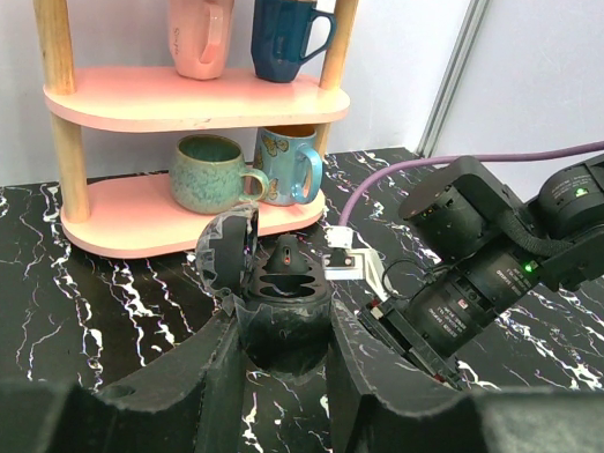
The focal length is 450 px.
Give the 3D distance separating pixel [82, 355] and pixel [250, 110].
32.8 centimetres
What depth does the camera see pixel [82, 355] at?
44.1 centimetres
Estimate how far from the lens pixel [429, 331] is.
35.8 centimetres
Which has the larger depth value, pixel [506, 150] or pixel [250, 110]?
Pixel [506, 150]
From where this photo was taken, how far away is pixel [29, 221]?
60.0 centimetres
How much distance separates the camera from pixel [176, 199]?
63.2 centimetres
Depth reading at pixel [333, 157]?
95.4 centimetres
